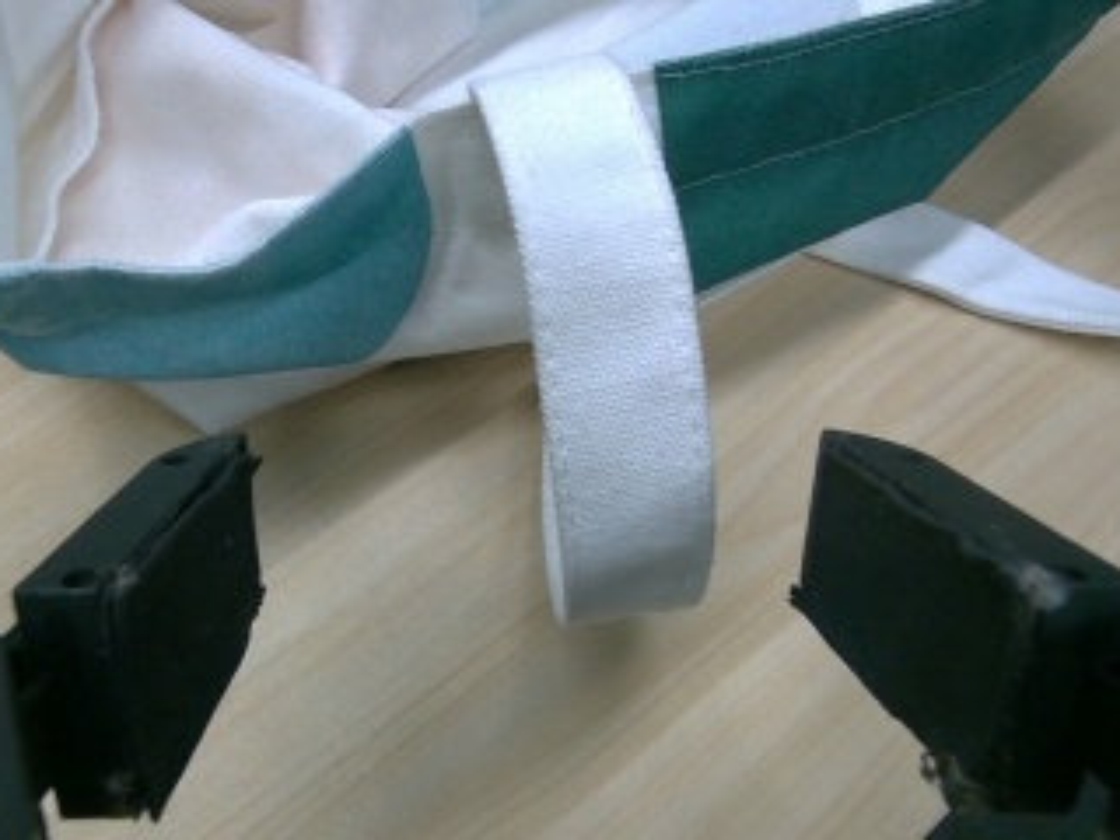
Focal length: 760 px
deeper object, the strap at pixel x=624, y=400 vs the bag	The bag.
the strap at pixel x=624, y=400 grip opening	2 centimeters.
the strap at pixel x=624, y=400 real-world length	9 centimeters.
